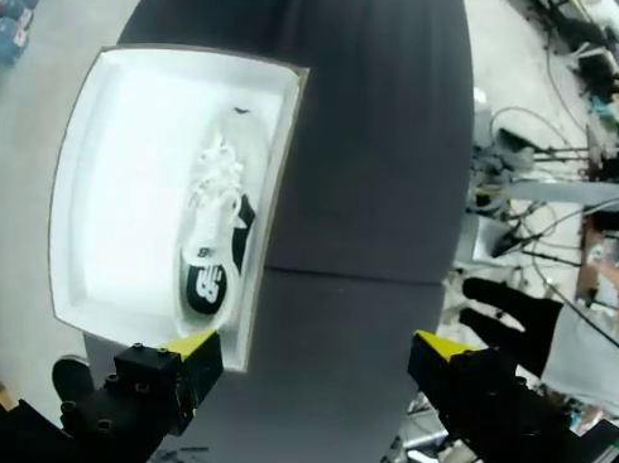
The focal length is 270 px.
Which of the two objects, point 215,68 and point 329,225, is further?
point 329,225

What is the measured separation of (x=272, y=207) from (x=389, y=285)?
0.856 ft

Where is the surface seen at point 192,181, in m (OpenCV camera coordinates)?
(-0.135, -0.058, 0.284)

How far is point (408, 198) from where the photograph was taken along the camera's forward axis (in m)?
0.43

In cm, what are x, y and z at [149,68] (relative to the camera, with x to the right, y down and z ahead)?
(-25.0, -25.3, 30.1)

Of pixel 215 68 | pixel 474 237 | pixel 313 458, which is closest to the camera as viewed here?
pixel 215 68

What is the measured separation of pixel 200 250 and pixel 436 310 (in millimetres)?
443

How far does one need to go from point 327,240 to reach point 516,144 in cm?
127.9

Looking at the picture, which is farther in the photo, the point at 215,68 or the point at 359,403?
the point at 359,403

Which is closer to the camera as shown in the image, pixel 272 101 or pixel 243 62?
pixel 243 62

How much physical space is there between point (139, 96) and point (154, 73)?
0.04 metres

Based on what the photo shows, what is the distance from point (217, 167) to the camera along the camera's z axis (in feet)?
0.94

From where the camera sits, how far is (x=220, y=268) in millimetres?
332

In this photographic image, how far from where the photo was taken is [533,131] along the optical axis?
150.5cm

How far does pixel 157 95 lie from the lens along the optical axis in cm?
31.8

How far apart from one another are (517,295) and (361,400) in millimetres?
1036

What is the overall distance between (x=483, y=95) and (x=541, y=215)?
1.08 m

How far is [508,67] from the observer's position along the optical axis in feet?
4.51

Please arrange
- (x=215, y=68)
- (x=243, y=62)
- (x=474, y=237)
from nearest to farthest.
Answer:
(x=243, y=62) < (x=215, y=68) < (x=474, y=237)

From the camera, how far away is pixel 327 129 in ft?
1.27

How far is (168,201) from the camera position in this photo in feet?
1.12

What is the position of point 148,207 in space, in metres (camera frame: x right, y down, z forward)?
(-0.234, -0.035, 0.336)

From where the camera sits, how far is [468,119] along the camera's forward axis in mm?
445
